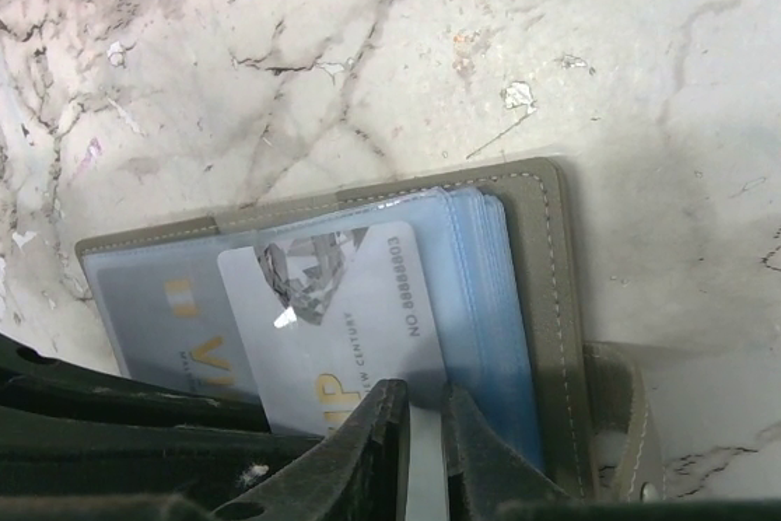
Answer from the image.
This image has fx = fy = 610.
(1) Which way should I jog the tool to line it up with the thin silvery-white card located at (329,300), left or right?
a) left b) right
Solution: a
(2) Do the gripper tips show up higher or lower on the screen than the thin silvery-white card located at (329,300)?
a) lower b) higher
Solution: a
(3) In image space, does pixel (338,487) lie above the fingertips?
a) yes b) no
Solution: b
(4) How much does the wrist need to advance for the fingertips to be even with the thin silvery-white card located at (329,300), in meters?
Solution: 0.021 m
